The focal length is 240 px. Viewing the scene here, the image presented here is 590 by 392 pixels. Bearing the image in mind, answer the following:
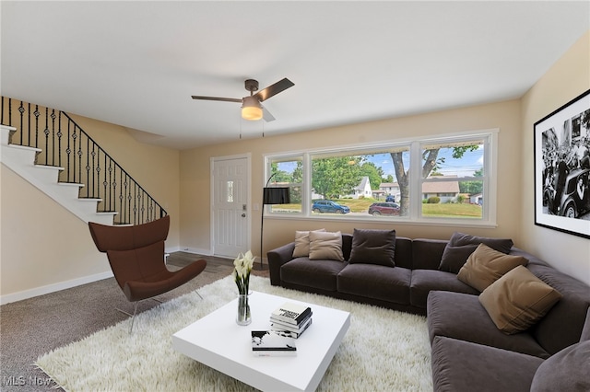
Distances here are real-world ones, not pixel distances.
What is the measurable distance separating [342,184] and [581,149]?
2620mm

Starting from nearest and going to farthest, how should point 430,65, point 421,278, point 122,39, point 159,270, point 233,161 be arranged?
point 122,39
point 430,65
point 421,278
point 159,270
point 233,161

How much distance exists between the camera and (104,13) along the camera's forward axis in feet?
5.03

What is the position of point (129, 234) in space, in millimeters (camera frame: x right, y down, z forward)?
(-2009, 465, 2881)

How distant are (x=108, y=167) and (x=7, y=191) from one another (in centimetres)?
158

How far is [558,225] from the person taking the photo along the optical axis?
2.06 metres

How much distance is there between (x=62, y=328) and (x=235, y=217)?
9.61 ft

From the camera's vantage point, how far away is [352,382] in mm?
1595

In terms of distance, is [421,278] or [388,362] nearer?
[388,362]

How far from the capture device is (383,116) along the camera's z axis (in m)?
3.44

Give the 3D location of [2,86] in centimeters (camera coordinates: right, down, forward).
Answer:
(-313, -118, 254)

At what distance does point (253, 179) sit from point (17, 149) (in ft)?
10.3

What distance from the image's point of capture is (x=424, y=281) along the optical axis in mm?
2471

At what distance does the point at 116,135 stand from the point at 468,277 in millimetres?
5862

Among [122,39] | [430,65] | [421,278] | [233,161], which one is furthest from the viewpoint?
[233,161]

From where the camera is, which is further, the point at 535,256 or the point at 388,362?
the point at 535,256

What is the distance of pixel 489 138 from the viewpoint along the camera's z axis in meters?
3.04

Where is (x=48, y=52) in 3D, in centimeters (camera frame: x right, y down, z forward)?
(-203, -118, 195)

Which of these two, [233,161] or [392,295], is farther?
[233,161]

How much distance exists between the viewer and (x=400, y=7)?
58.4 inches

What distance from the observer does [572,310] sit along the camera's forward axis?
4.51ft

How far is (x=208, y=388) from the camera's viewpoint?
1549 mm

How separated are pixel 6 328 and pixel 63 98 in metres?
2.50
